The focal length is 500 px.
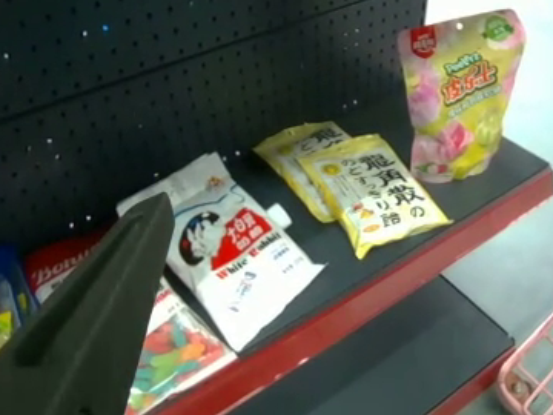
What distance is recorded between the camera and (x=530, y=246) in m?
1.15

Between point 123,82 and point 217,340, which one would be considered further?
point 123,82

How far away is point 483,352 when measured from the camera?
0.86m

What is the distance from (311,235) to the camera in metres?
0.59

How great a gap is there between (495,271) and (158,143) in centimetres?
83.3

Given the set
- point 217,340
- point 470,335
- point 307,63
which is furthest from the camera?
point 470,335

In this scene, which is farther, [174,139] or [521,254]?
[521,254]

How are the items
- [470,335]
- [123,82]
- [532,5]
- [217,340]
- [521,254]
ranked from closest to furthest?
1. [217,340]
2. [123,82]
3. [470,335]
4. [521,254]
5. [532,5]

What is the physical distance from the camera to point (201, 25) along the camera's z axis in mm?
604

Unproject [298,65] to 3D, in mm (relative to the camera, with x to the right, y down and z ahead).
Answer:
(33, -194, 700)

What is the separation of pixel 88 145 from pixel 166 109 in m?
0.10

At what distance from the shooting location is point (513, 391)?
809 millimetres

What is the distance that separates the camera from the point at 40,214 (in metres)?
0.62

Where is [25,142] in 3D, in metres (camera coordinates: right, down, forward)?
(-0.266, -0.068, 0.570)

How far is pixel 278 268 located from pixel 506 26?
1.302 feet

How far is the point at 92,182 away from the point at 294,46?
31.1cm

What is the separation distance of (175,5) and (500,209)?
0.46 meters

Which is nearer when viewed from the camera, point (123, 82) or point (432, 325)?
point (123, 82)

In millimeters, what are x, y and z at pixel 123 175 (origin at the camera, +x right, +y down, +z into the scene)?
(-188, -37, 649)

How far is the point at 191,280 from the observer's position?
52.6 cm

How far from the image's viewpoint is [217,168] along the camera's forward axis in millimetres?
623

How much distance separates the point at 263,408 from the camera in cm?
82.7

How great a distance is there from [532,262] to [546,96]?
922 millimetres
